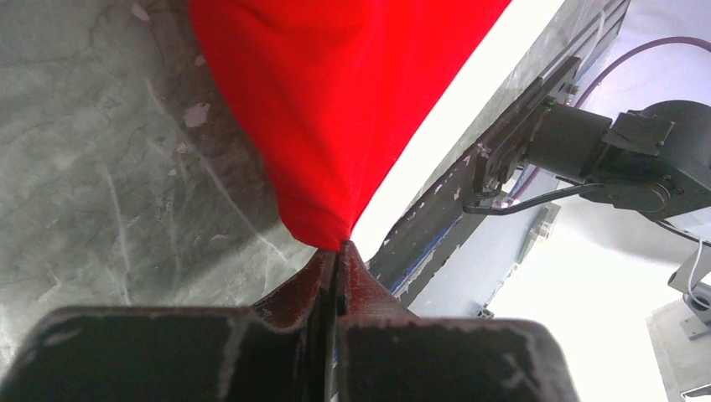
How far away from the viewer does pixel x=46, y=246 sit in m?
0.091 metres
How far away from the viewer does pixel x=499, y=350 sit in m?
0.032 metres
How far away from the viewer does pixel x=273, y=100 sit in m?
0.101 metres
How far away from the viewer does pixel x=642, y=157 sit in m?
0.273 metres
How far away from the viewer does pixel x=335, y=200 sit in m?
0.122 metres
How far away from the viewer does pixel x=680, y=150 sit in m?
0.262 metres
